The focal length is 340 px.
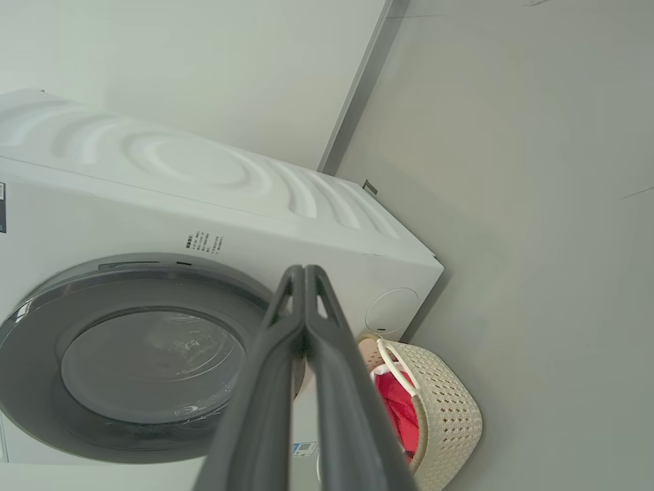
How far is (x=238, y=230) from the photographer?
43.4cm

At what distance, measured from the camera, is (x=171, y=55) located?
0.811m

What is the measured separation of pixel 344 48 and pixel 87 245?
32.92 inches

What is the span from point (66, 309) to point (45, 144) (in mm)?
215

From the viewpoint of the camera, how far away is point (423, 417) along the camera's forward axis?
1.455ft

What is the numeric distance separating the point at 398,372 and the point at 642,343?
269 mm

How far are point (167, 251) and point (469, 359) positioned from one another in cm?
49.5

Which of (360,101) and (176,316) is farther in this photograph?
(360,101)

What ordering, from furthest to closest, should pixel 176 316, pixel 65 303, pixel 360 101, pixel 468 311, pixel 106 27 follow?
pixel 360 101 > pixel 106 27 > pixel 468 311 > pixel 176 316 > pixel 65 303

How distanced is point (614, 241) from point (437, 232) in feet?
1.018

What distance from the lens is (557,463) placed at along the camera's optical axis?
423mm

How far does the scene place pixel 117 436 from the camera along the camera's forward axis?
1.714 feet

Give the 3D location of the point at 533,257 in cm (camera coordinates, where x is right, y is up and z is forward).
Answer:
(29.7, -1.7, 52.1)

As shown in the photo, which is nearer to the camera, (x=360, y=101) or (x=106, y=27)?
(x=106, y=27)

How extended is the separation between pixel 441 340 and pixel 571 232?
27.0 centimetres

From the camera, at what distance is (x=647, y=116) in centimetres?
42.6

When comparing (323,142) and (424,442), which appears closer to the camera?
(424,442)

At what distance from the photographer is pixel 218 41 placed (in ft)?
2.713

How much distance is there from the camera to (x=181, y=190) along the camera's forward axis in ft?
1.442

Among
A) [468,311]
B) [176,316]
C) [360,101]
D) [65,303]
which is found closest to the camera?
[65,303]

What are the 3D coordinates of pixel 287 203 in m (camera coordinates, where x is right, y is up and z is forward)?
(-0.071, 0.072, 0.575)

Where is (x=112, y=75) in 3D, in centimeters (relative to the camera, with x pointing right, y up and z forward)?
(-54.4, 43.3, 78.9)

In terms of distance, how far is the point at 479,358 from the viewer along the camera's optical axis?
1.833 ft
